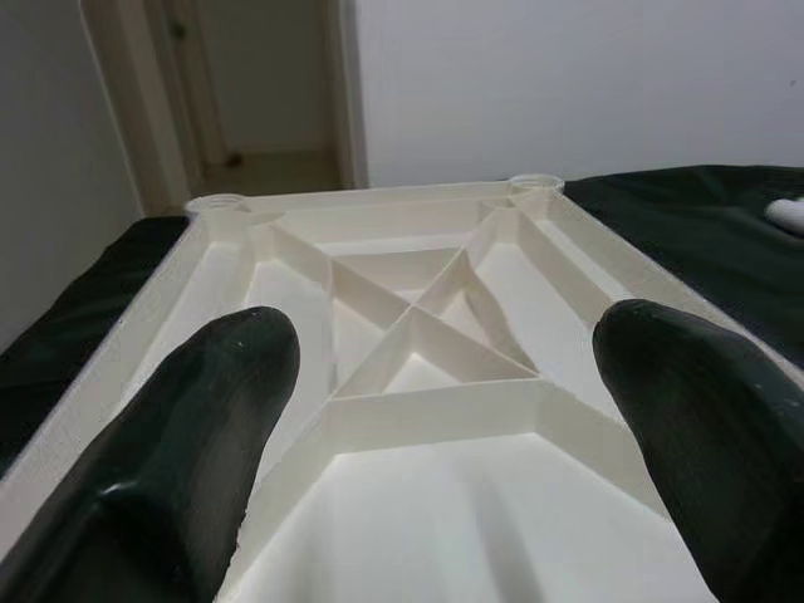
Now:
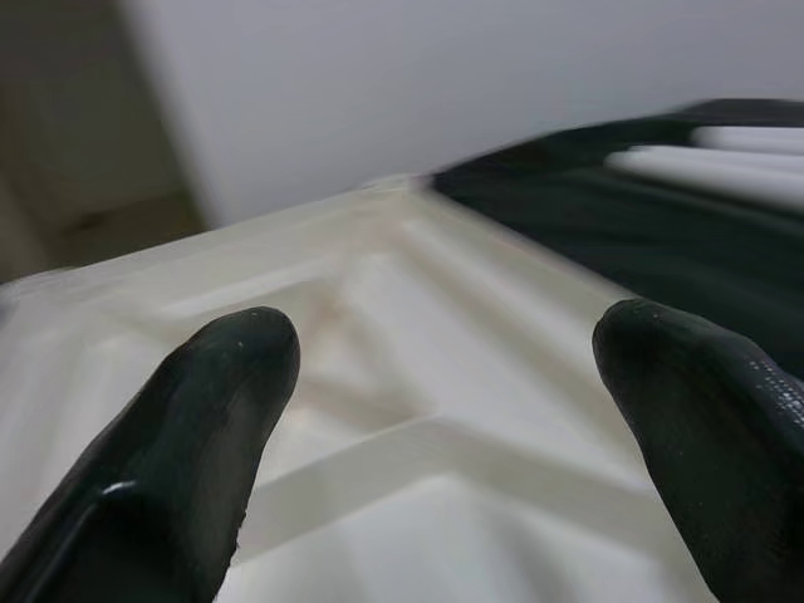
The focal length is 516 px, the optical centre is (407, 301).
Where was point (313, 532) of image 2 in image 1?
[418, 439]
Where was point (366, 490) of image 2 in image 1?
[468, 421]
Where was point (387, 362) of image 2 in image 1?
[502, 331]
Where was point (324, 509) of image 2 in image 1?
[431, 425]
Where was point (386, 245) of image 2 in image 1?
[519, 235]
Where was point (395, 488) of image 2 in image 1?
[492, 426]
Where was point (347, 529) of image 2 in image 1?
[446, 445]
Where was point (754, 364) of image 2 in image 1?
on the gripper
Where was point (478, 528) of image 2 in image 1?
[558, 476]
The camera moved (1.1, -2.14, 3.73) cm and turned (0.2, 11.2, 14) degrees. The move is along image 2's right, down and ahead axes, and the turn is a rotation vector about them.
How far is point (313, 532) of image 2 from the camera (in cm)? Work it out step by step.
Match in image 1: (418, 439)
Lens distortion: small
Without the rotation = (418, 439) rotated by (-0.2, -11.2, -14) degrees = (351, 448)
Disparity in y = 448 - 532 = -84 px
Pixels from centre = 448 - 301 = 147 px
Depth = (focal length * move down - pixels from centre * move ahead) / disparity = (516 * (-2.14) - 147 * 3.73) / (-84) = (-1104.24 - 548.31) / (-84) = -1652.55 / (-84) = 19.7 cm
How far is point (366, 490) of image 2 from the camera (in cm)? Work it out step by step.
Match in image 1: (468, 421)
Lens distortion: small
Without the rotation = (468, 421) rotated by (-0.2, -11.2, -14) degrees = (395, 416)
Disparity in y = 416 - 490 = -74 px
Pixels from centre = 416 - 301 = 115 px
Depth = (focal length * move down - pixels from centre * move ahead) / disparity = (516 * (-2.14) - 115 * 3.73) / (-74) = (-1104.24 - 428.95) / (-74) = -1533.19 / (-74) = 20.7 cm
